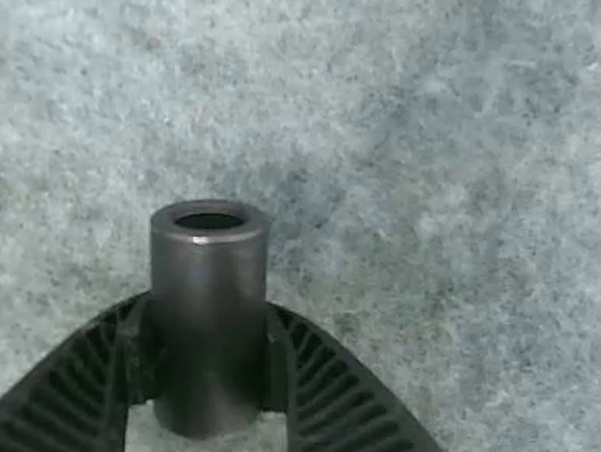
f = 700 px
Distance from camera: which is greater, the sleeve at <209, 267> or the spot at <290, 102>?
spot at <290, 102>

Distance from camera: which is greater, the spot at <447, 36> or the spot at <164, 312>?
spot at <447, 36>

the camera and the spot at <170, 142> less than 30 centimetres apart?
yes

distance camera the spot at <287, 136>
Report lengths in cm. A rough figure will do. Number only.
14

depth from camera for the spot at <372, 284>
Report lengths in cm. A rough figure will do. Number only.
14

camera to the spot at <87, 245> distance pls
Report lengths in cm. A rough figure will do. Number only.
13

What is the true 3D distance from the sleeve at <209, 267> to the spot at <287, 136> (cm)? A rough figure will do. Number only.
4

So how far is the spot at <447, 36> from the spot at <372, 284> (cm)? A rough figure will do. Number only.
5

